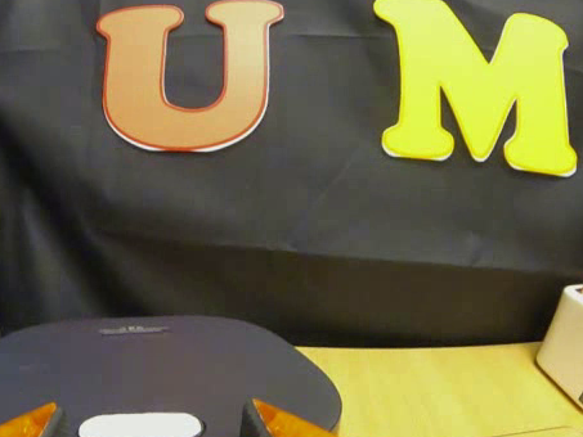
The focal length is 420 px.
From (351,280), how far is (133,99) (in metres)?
0.473

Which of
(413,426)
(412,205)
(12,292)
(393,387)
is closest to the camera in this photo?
(413,426)

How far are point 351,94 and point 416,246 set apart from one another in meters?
0.260

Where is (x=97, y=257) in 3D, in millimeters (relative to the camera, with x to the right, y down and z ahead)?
(-320, 74, 617)

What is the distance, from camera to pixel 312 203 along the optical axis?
1.931 ft

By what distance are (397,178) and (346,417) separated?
1.199 feet

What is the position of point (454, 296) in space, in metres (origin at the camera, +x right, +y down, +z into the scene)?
(0.268, 0.130, 0.605)

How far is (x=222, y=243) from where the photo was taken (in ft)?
1.950

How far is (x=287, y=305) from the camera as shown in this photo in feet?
2.035

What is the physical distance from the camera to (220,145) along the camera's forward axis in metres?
0.594

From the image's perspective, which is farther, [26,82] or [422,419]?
[26,82]

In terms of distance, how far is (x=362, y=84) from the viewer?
56.4 cm

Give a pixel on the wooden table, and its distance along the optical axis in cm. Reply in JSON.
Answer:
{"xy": [447, 392], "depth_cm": 50.4}

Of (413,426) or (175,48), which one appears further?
(175,48)

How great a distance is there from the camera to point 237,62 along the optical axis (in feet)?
1.925

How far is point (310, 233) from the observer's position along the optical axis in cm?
59.1

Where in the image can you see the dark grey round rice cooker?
(139, 420)

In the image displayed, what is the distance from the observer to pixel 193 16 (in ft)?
1.923

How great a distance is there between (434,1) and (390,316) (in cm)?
54.7
